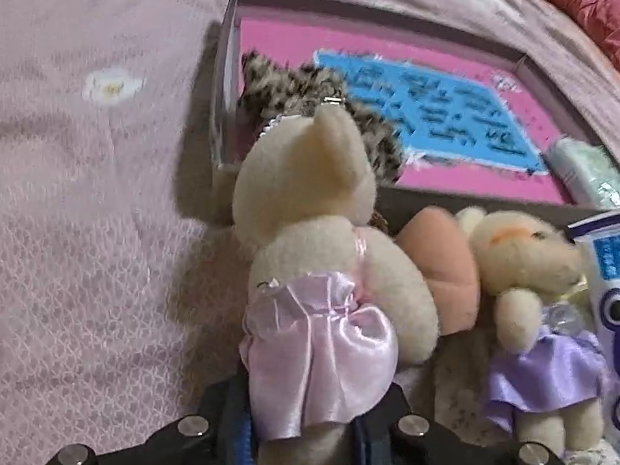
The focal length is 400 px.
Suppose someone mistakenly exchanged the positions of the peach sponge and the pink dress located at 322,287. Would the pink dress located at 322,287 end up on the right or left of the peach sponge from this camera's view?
Right
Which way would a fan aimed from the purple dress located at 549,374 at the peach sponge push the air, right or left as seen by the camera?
Left
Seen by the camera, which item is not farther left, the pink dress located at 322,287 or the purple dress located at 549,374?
The purple dress
